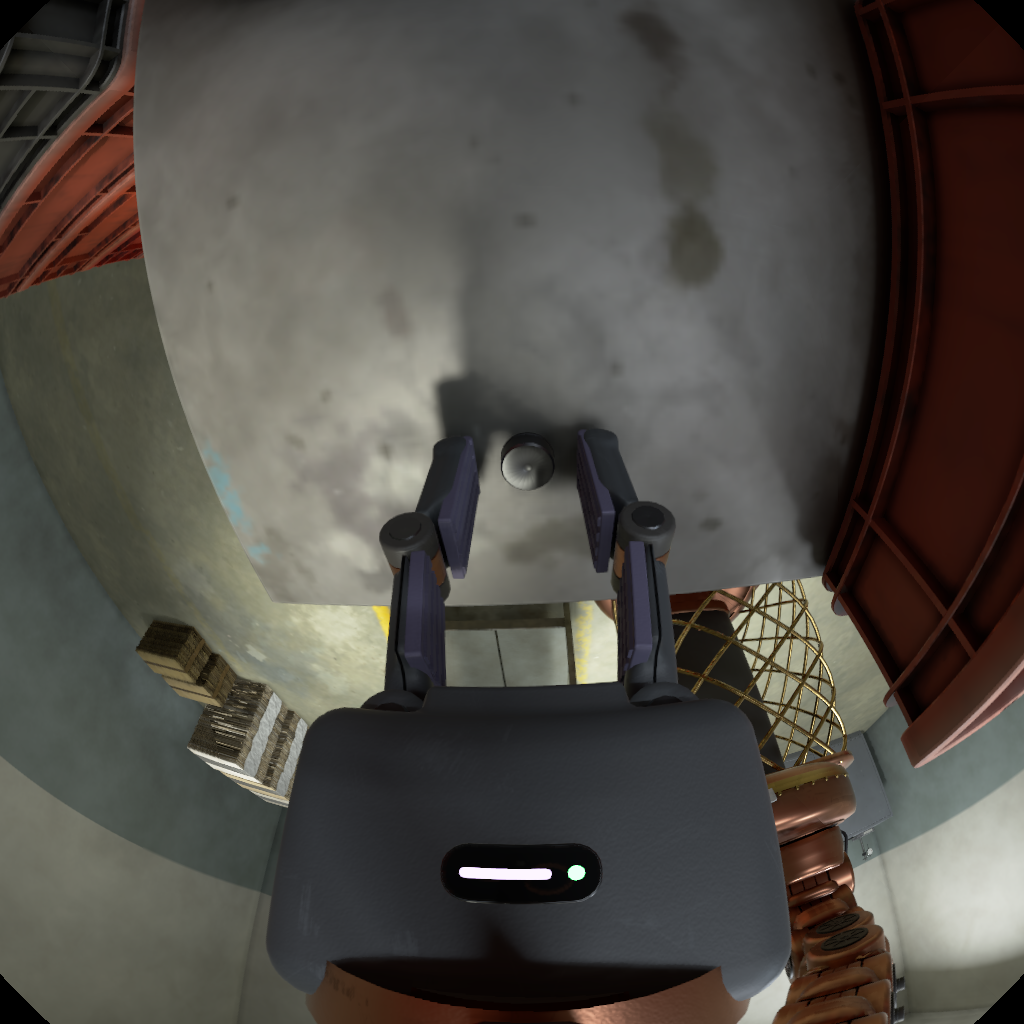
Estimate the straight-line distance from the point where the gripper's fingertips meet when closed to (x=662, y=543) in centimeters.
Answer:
5.3

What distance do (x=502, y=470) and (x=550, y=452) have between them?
0.059 feet

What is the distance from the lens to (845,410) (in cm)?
13.2

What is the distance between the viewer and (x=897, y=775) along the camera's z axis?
185.6 centimetres

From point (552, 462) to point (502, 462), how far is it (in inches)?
0.68

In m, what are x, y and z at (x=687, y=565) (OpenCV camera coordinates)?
(0.081, 0.025, 0.180)

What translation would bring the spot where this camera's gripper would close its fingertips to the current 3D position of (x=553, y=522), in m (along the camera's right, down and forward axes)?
(0.012, 0.013, 0.032)

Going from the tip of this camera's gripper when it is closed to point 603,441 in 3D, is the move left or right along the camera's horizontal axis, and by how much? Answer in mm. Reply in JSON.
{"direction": "right", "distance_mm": 24}

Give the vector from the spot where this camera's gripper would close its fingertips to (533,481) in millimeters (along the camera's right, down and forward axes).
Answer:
(3, -2, 11)

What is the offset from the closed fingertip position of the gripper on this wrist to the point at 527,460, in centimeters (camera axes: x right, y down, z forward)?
(0.0, -0.9, 0.6)

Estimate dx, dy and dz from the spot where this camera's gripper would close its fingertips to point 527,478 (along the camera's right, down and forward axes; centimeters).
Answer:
(0.1, -0.3, 1.1)

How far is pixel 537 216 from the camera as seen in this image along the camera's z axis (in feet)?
0.341

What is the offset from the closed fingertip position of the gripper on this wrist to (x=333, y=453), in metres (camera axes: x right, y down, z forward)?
(-0.075, -0.014, 0.016)

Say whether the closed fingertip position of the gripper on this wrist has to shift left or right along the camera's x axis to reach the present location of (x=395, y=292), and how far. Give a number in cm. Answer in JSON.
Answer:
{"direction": "left", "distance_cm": 4.3}

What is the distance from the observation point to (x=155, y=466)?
3.572 feet

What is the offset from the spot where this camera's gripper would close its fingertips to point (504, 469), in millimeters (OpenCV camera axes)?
(-8, -6, 9)

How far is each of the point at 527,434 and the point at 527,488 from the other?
19mm

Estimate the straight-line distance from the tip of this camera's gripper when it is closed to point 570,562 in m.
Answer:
0.058

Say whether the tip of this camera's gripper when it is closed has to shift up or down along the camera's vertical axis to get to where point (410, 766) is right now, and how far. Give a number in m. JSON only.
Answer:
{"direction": "down", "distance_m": 0.043}

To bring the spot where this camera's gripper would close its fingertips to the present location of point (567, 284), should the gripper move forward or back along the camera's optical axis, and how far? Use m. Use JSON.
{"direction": "back", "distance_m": 0.020}
